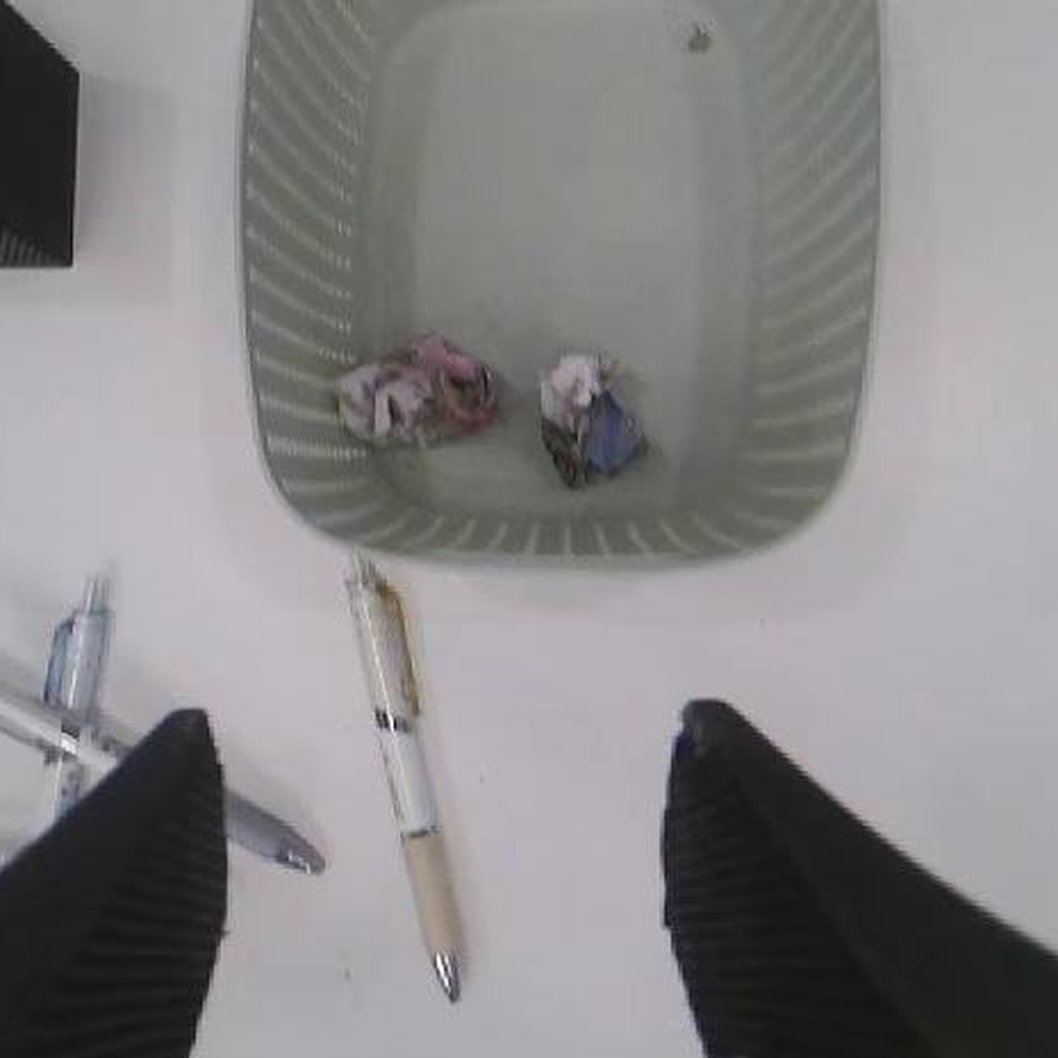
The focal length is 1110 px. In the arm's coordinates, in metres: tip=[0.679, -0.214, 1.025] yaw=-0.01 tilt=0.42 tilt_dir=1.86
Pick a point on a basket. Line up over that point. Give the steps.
Basket: at (526, 180)
Where the gripper would land: (511, 579)
Gap right in the picture ≈ 0.002 m
Gap up in the picture ≈ 0.124 m
Picture right, in the arm's axes = (cos(yaw), sin(yaw)) = (cos(-0.01), sin(-0.01)) = (1.000, -0.010)
Picture up, in the arm's axes = (-sin(yaw), cos(yaw)) = (0.010, 1.000)
Move = gap right * picture right + gap up * picture up = 0.002 * (1.000, -0.010) + 0.124 * (0.010, 1.000) = (0.003, 0.124) m
Target = tip + move = (0.679, -0.214) + (0.003, 0.124) = (0.682, -0.090) m
Distance to move = sqrt(0.003^2 + 0.124^2) = 0.124 m
Lined up before the move (within 0.02 m)? 0.124 >= 0.02, so no
